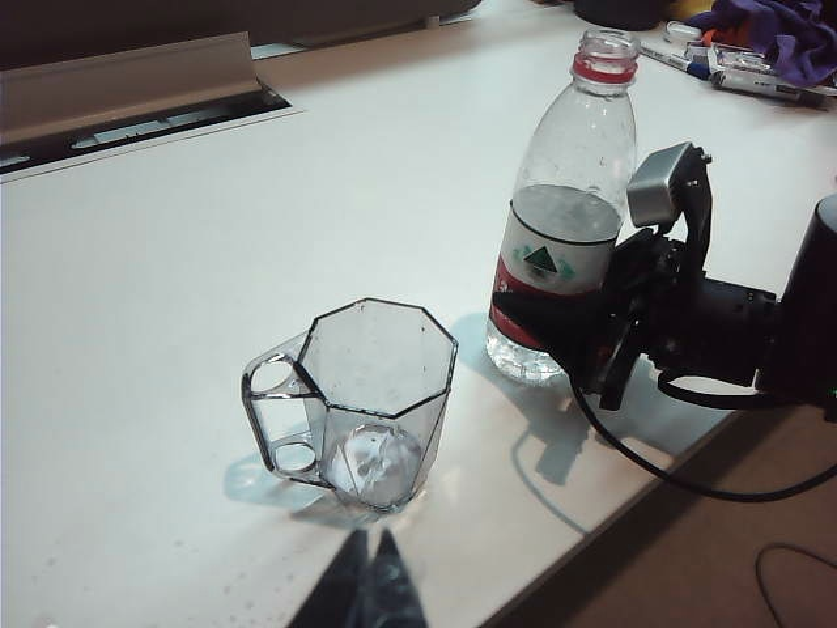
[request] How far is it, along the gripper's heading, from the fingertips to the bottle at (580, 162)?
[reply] 25.2 centimeters.
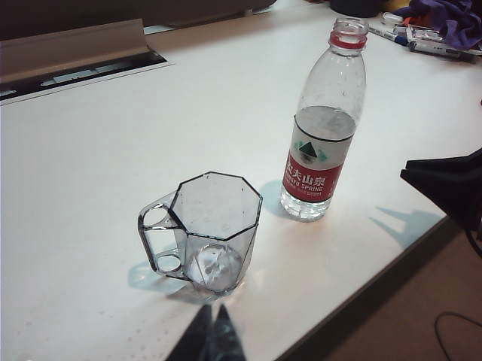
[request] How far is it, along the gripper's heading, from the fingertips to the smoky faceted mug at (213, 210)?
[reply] 21.6 centimeters.
